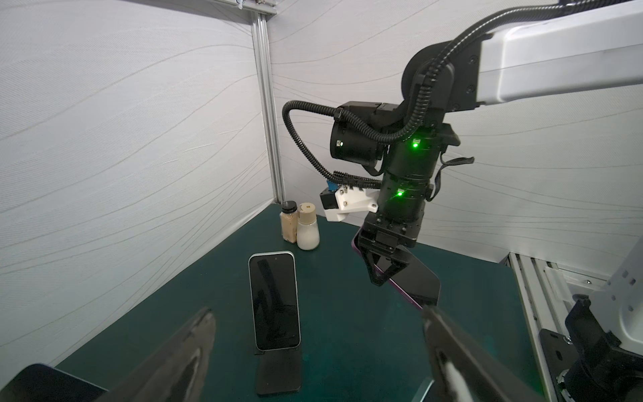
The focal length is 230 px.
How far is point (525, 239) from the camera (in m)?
0.548
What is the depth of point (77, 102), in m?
0.368
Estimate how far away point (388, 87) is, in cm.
56.4
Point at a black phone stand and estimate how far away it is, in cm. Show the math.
Location: (278, 379)
Opposite edges: (256, 374), (301, 369)
Size in pixels = √((301 − 256)² + (374 − 369)²) = 45 px
Actual size ≈ 7.3 cm
Distance from the camera = focal length × actual size ÷ size in pixels = 230 × 7.3 ÷ 45 = 37.3 cm
